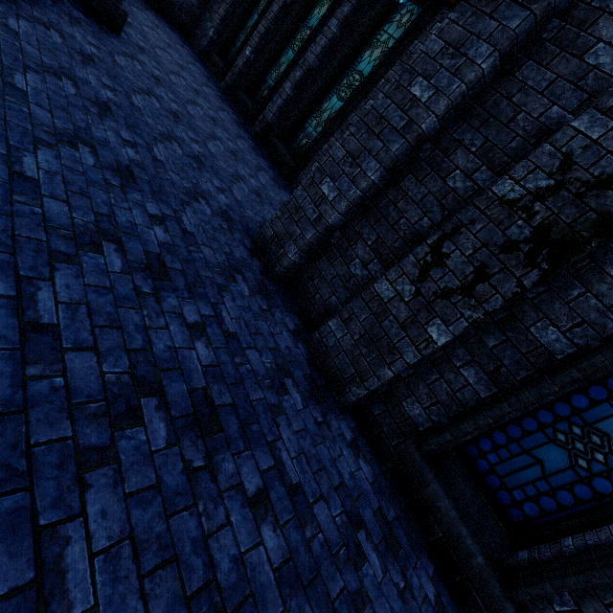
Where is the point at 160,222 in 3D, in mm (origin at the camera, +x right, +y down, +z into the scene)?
(-1641, -942, 3443)

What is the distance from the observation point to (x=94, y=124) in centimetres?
374

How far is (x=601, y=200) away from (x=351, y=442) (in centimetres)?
318

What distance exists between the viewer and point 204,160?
5.63m

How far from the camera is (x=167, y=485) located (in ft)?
6.00

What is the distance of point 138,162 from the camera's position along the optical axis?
393 centimetres

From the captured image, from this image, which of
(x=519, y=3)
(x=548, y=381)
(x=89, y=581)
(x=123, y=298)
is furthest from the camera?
(x=519, y=3)

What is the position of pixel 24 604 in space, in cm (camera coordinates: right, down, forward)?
(-111, 117, 121)

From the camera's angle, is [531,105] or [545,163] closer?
[545,163]

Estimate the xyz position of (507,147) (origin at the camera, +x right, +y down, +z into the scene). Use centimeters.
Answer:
(210, -166, 320)

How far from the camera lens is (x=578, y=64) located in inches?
115

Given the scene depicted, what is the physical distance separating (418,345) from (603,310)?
1.55m

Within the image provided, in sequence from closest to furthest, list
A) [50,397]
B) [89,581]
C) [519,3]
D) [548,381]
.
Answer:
[89,581] < [50,397] < [548,381] < [519,3]

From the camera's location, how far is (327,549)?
2328 millimetres

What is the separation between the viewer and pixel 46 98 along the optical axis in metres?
3.39

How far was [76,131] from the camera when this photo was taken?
339cm

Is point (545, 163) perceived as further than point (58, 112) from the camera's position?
No

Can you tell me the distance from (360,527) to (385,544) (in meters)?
0.33

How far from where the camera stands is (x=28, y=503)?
1.38m

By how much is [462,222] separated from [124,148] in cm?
413

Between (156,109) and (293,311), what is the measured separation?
15.0ft

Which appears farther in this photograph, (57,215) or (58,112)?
(58,112)

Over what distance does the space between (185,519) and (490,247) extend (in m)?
3.27
